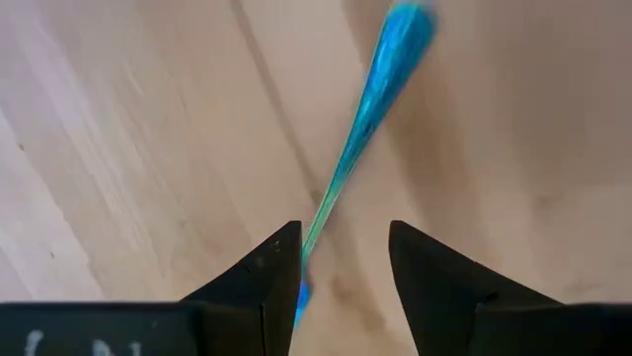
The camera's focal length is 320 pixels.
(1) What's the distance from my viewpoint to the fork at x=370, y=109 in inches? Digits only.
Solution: 5.7
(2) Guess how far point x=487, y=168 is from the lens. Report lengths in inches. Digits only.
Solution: 5.5
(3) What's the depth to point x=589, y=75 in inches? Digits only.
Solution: 4.7
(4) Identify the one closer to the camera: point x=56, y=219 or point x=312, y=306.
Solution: point x=312, y=306
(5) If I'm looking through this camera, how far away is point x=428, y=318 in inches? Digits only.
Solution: 3.1
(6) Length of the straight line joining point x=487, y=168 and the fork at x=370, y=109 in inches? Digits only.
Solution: 2.3
